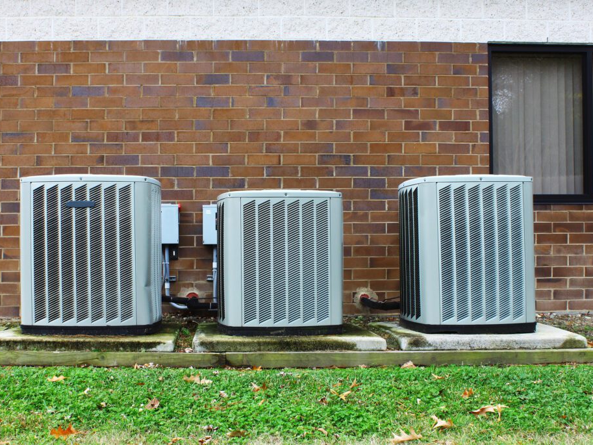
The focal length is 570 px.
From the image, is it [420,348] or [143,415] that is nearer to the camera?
[143,415]

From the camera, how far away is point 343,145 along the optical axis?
5.43m

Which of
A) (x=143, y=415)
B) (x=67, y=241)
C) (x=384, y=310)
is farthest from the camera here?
(x=384, y=310)

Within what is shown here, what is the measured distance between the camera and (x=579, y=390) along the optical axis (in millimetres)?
3246

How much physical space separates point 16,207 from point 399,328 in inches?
143

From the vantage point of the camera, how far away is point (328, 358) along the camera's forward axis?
375 cm

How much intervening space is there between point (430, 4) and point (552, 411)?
402 centimetres

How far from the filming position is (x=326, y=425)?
279cm

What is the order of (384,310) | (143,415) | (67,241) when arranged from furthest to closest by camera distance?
(384,310) → (67,241) → (143,415)

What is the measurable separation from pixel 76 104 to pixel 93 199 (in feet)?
6.14

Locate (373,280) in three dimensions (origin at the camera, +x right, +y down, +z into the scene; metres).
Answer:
(0.74, 0.55, 5.43)

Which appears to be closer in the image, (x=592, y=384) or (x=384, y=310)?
(x=592, y=384)

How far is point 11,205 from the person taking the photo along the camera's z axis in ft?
17.2

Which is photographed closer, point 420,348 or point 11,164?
point 420,348

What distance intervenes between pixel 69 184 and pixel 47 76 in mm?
2020

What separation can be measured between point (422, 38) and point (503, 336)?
3.03m

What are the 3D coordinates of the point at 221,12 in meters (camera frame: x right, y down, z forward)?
(-0.71, -2.00, 5.36)

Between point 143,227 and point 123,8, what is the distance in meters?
2.54

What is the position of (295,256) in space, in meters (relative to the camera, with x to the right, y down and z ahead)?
(0.00, 0.24, 3.96)

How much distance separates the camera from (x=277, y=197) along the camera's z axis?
395 centimetres

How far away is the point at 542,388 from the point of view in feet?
10.7

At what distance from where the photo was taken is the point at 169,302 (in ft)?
16.4

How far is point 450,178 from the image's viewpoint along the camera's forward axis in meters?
4.06
